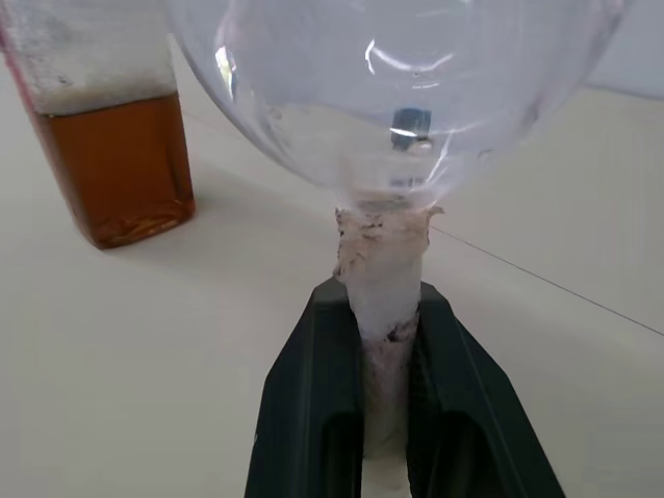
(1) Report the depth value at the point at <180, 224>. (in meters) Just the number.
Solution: 0.197
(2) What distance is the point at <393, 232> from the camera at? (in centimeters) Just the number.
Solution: 6.2
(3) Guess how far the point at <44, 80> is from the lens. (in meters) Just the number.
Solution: 0.144
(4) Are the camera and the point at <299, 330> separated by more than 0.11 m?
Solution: no
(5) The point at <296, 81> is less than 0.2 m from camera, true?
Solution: yes
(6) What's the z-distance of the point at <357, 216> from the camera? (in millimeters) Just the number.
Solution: 61
